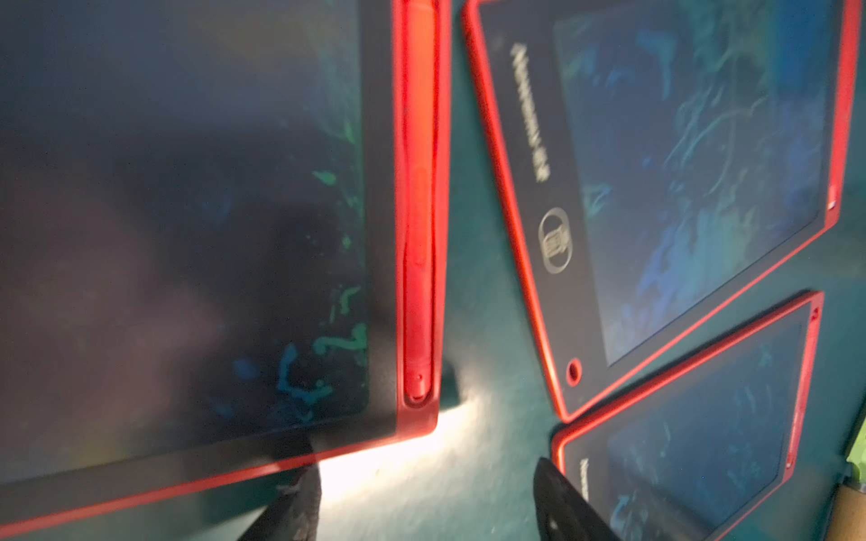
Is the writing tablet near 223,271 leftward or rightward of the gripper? left
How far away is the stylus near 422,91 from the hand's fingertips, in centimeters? about 10.2 centimeters
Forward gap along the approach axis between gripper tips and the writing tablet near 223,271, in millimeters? about 6 millimeters
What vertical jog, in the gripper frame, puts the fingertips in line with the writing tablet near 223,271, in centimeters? up: 5.9 centimeters
